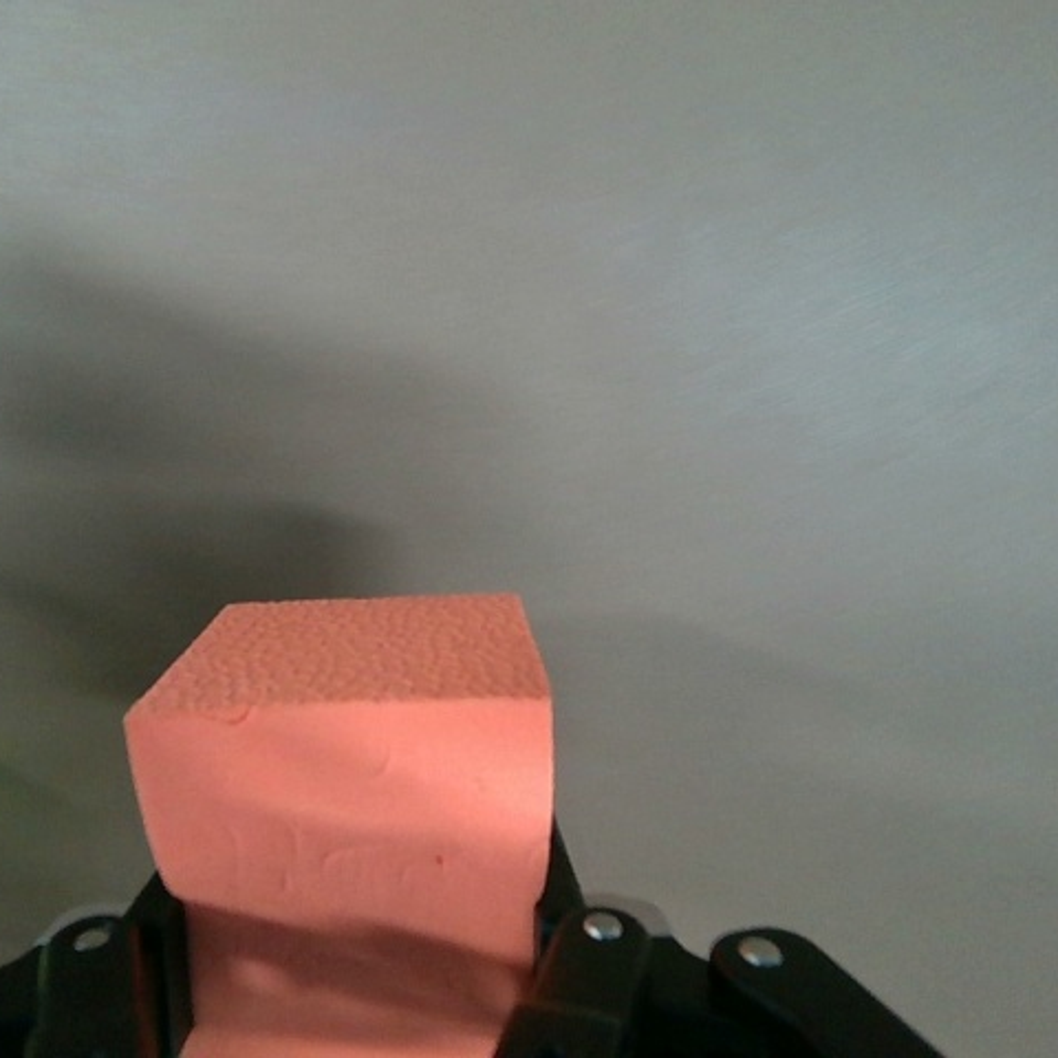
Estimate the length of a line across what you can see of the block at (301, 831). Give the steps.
True size ≈ 5.7 cm
Endpoints: (149, 836), (550, 824)
Apparent size = √((550 − 149)² + (836 − 824)²) = 401 px
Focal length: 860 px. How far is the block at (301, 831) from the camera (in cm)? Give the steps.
Depth = focal length × true size / apparent size = 860 × 5.7 / 401 = 12.2 cm
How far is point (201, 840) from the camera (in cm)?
12.2
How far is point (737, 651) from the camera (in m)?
0.253
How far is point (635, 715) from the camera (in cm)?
26.0
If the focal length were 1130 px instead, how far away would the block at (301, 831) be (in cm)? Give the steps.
Depth = focal length × true size / apparent size = 1130 × 5.7 / 401 = 16.1 cm
